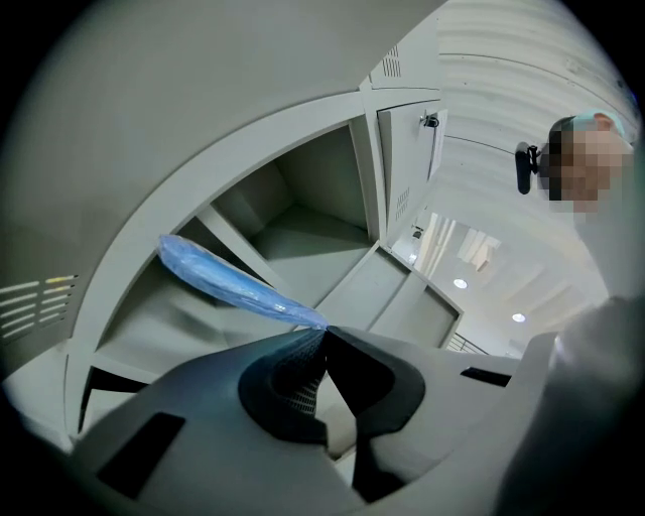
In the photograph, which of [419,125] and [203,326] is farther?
[203,326]

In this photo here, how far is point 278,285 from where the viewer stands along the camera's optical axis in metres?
0.26

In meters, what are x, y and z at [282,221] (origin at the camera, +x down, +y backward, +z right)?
(-0.128, -0.552, -0.159)

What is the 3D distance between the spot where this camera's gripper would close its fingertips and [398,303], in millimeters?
219

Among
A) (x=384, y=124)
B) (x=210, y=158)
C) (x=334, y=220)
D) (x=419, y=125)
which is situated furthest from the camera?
(x=334, y=220)

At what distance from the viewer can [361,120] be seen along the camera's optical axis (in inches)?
6.29

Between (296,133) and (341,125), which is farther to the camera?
(341,125)

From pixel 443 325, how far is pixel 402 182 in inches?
12.25

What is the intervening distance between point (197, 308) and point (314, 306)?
0.956 feet

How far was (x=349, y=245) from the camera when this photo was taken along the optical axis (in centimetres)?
37.6

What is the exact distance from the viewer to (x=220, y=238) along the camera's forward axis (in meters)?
0.16

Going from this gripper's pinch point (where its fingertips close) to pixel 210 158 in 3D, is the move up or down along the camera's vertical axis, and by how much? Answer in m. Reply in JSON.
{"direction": "up", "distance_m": 0.124}

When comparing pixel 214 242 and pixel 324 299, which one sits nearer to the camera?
pixel 324 299

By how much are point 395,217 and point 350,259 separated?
148mm

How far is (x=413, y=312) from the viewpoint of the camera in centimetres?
27.9

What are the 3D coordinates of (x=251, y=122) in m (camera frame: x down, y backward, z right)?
(-0.105, -0.090, -0.058)

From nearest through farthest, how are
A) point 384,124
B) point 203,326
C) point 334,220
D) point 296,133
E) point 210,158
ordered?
point 210,158, point 296,133, point 384,124, point 203,326, point 334,220

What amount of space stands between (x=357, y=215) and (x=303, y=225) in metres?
0.19

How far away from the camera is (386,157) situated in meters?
0.21

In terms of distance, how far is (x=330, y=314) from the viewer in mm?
290

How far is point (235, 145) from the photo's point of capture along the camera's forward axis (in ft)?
0.30

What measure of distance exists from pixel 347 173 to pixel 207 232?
469 millimetres

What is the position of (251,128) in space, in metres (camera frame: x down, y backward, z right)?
(-0.100, -0.093, -0.058)

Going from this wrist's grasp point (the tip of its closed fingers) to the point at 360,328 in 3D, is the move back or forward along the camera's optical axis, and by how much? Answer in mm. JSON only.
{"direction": "forward", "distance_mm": 159}

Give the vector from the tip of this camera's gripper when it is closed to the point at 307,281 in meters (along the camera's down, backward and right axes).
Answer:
(0.008, -0.239, -0.048)

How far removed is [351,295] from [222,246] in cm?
47.2

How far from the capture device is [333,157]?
28.4 centimetres
